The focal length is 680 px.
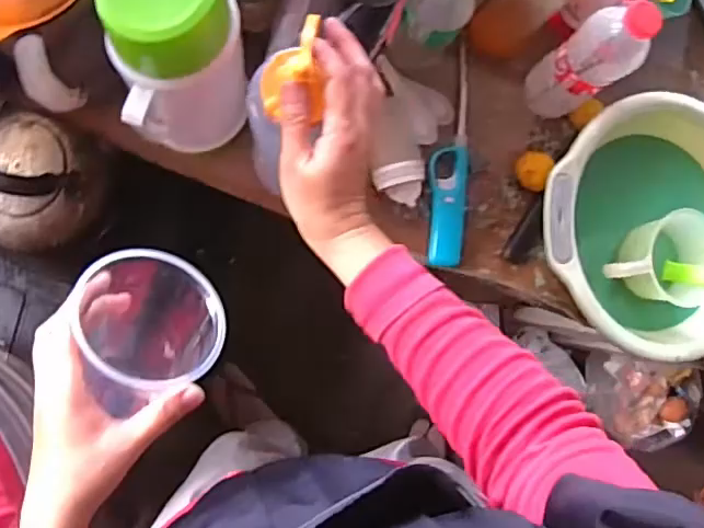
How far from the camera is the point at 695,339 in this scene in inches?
24.74

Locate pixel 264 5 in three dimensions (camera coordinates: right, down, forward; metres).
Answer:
(-0.084, -0.244, 0.605)

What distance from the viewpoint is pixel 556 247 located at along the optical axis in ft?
1.984

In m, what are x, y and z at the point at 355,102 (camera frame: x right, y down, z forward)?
(0.003, -0.110, 0.455)

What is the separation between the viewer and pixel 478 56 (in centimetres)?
69.4

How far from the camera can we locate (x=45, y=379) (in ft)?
1.243

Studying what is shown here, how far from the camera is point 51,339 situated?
38.3 centimetres

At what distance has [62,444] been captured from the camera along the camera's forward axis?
363mm

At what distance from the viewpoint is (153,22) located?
1.296 ft

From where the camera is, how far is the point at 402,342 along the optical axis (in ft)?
1.503

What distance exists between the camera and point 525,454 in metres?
0.401

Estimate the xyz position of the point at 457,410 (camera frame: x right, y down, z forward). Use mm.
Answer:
(69, 98, 439)
